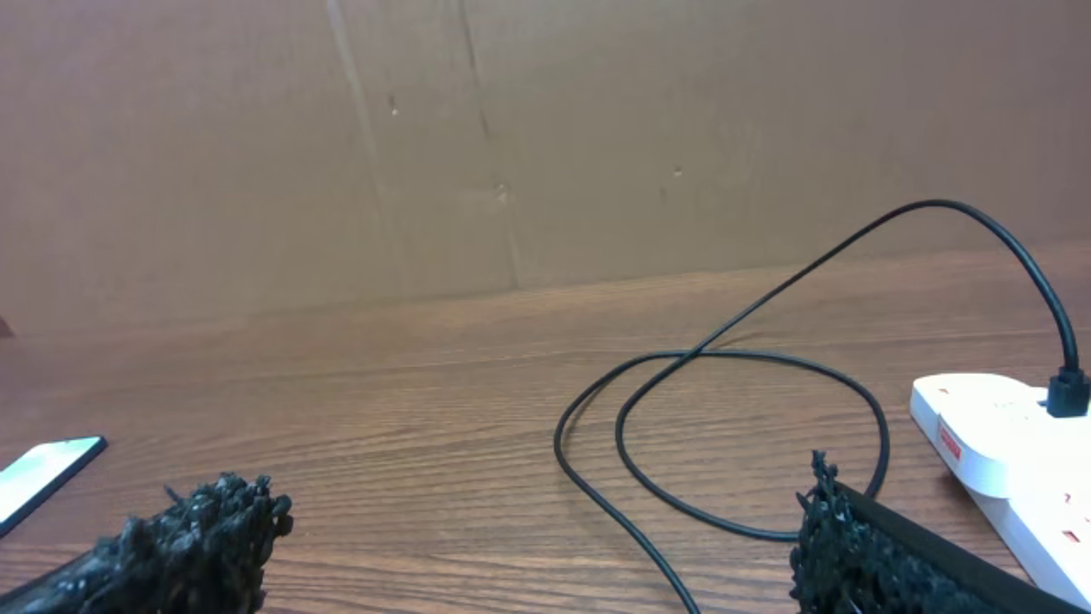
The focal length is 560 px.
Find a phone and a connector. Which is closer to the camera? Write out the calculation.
Phone: at (40, 471), depth ≈ 47.1 cm
Connector: at (1069, 386), depth ≈ 25.5 cm
Depths: 25.5 < 47.1
Closer: connector
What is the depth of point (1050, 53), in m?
0.476
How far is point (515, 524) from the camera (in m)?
0.338
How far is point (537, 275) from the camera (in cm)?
65.5
